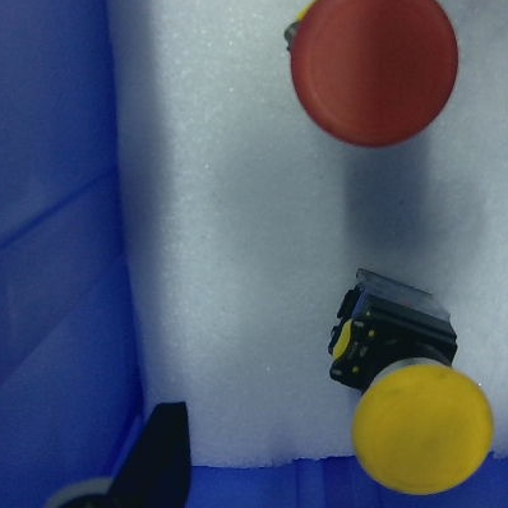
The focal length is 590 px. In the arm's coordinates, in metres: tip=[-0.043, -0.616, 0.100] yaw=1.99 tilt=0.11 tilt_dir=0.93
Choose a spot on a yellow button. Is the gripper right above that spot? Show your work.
Yellow button: pixel (421, 426)
Where the gripper would land: (364, 416)
Error right in the image: about 0.014 m
Error up in the image: about 0.000 m
Image right, in the arm's axes = (cos(yaw), sin(yaw)) = (cos(1.99), sin(1.99)) = (-0.407, 0.913)
Image up, in the arm's axes = (-sin(yaw), cos(yaw)) = (-0.913, -0.407)
Move = error right * image right + error up * image up = 0.014 * (-0.407, 0.913) + 0.000 * (-0.913, -0.407) = (-0.006, 0.013) m
Target = tip + move = (-0.043, -0.616) + (-0.006, 0.013) = (-0.049, -0.603) m
Distance to move = sqrt((-0.006)^2 + 0.013^2) = 0.014 m
Lined up (within 0.02 m)? 0.014 < 0.02, so yes
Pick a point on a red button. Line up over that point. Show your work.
Red button: pixel (375, 59)
Where the gripper would land: (364, 416)
Error right in the image: about 0.002 m
Error up in the image: about 0.093 m
Image right, in the arm's axes = (cos(yaw), sin(yaw)) = (cos(1.99), sin(1.99)) = (-0.407, 0.913)
Image up, in the arm's axes = (-sin(yaw), cos(yaw)) = (-0.913, -0.407)
Move = error right * image right + error up * image up = 0.002 * (-0.407, 0.913) + 0.093 * (-0.913, -0.407) = (-0.086, -0.036) m
Target = tip + move = (-0.043, -0.616) + (-0.086, -0.036) = (-0.129, -0.652) m
Distance to move = sqrt((-0.086)^2 + (-0.036)^2) = 0.093 m
Lined up already (within 0.02 m)? 0.093 >= 0.02, so no
